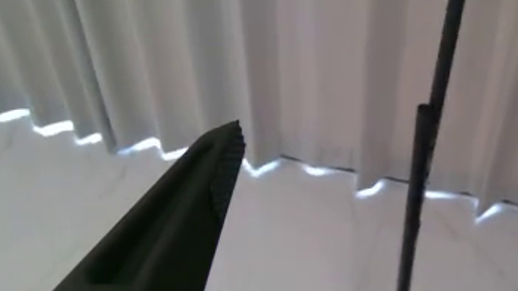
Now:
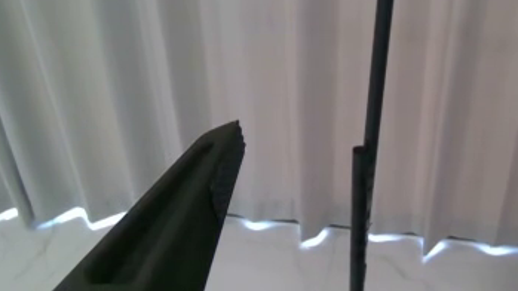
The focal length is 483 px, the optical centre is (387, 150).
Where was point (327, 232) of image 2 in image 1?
[382, 183]
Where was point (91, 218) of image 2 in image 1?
[164, 149]
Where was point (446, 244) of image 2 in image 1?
[500, 207]
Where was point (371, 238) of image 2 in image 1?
[426, 195]
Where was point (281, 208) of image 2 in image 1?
[340, 156]
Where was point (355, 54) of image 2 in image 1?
[427, 6]
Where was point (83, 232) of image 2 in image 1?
[157, 160]
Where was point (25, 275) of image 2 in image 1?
[106, 196]
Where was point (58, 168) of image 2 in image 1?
[137, 100]
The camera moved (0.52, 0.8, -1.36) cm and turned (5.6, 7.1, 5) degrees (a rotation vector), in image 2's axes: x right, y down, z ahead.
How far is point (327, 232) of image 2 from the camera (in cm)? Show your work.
Match in image 1: (382, 183)
Lens distortion: small
Corrected for the turn = (382, 183) rotated by (-5.6, -7.1, -5) degrees = (326, 234)
Parallax in y = 234 − 232 = 2 px, too small to triangulate
Estimated depth ≈ 167.7 cm
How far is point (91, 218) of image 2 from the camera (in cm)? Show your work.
Match in image 1: (164, 149)
Lens distortion: small
Corrected for the turn = (164, 149) rotated by (-5.6, -7.1, -5) degrees = (88, 222)
Parallax in y = 222 − 218 = 4 px, too small to triangulate
Estimated depth ≈ 159.4 cm
